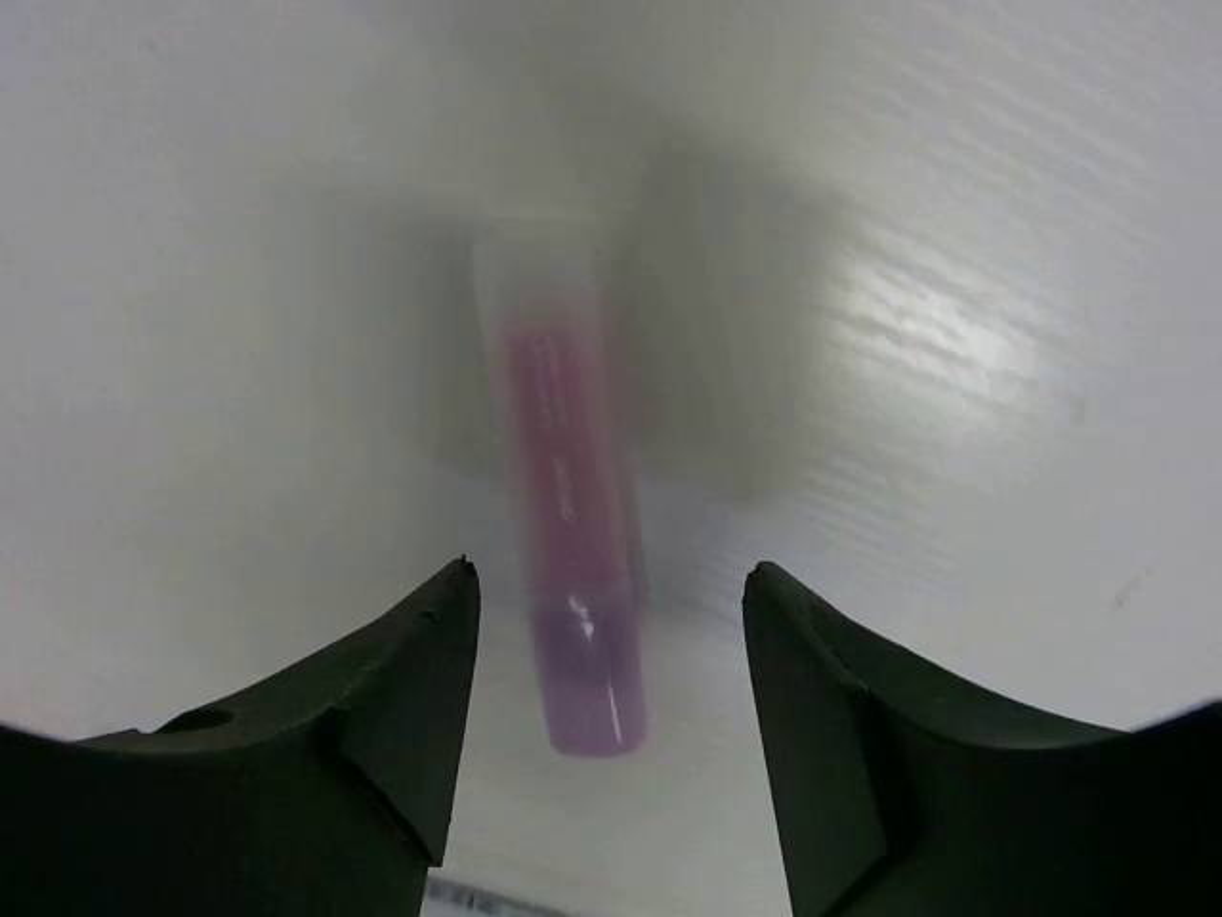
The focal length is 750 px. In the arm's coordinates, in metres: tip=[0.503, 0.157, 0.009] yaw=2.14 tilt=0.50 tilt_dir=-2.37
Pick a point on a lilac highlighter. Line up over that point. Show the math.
Lilac highlighter: at (537, 272)
Where the gripper would land: (617, 545)
Error right in the picture: about -0.016 m
Error up in the picture: about 0.057 m
Picture right, in the arm's axes = (cos(yaw), sin(yaw)) = (cos(2.14), sin(2.14)) = (-0.539, 0.842)
Picture up, in the arm's axes = (-sin(yaw), cos(yaw)) = (-0.842, -0.539)
Move = error right * picture right + error up * picture up = -0.016 * (-0.539, 0.842) + 0.057 * (-0.842, -0.539) = (-0.039, -0.044) m
New position = tip + move = (0.503, 0.157) + (-0.039, -0.044) = (0.464, 0.113) m
Length of the move = sqrt((-0.039)^2 + (-0.044)^2) = 0.059 m
Lined up already (within 0.02 m)? 0.059 >= 0.02, so no
